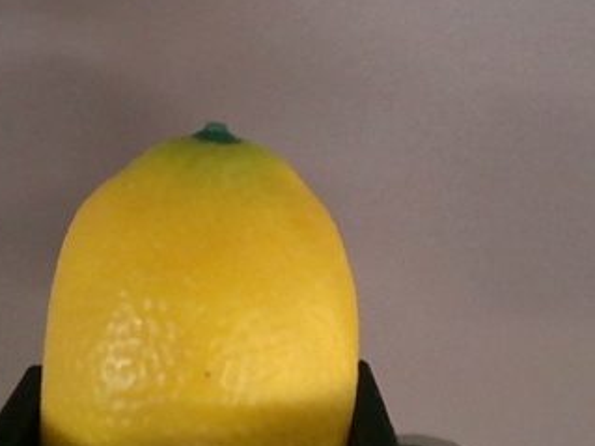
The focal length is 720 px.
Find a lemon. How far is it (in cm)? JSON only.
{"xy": [200, 361], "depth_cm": 11.4}
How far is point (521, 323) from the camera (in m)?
0.29
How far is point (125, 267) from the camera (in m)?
0.12
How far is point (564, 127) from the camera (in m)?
0.26
